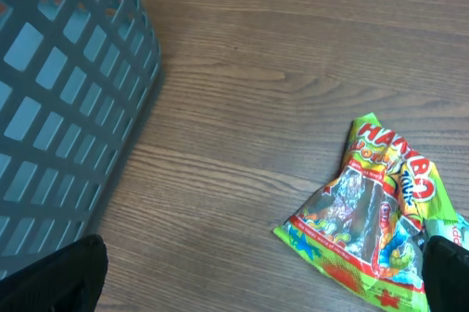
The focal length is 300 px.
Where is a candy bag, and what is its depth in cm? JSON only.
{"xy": [353, 231], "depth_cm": 26.7}
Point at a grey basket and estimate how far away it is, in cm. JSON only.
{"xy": [62, 48], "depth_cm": 19.7}
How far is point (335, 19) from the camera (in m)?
0.381
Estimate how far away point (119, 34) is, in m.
0.248
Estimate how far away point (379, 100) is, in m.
0.342
